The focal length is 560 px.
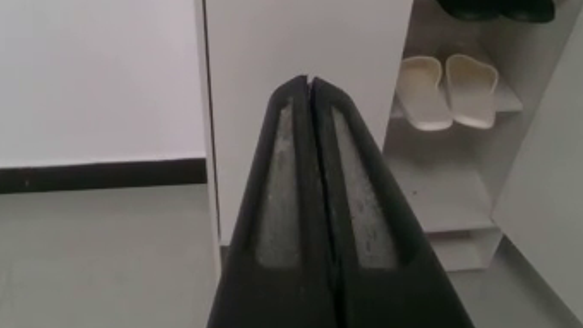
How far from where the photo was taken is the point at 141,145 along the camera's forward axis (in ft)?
3.616

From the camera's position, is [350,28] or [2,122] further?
[2,122]

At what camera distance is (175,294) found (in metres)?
1.013

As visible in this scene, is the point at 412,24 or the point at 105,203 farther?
the point at 105,203

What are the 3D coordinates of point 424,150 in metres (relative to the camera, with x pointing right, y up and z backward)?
(0.255, 0.028, -1.091)

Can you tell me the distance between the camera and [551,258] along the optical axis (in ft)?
2.839

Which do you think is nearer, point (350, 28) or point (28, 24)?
point (350, 28)

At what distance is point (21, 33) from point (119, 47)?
159 mm

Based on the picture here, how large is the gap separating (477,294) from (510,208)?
21.2 cm

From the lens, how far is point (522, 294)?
106.4 cm

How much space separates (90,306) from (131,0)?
1.752 feet

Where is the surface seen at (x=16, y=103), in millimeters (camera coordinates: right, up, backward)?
(-503, 110, -989)

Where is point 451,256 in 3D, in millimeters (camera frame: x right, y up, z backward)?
(296, -170, -1067)

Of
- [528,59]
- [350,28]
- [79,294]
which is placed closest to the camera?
[350,28]

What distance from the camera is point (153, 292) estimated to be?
39.87 inches

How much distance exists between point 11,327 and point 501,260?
2.962 feet

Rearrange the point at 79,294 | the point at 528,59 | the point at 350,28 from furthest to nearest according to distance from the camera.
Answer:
the point at 79,294 > the point at 528,59 > the point at 350,28

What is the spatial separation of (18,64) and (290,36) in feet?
1.818

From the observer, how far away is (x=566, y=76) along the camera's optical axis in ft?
2.450

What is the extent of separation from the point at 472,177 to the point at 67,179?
2.613 feet

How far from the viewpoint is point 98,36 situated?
2.999 ft

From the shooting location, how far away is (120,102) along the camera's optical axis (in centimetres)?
101.9

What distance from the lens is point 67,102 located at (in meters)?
1.002
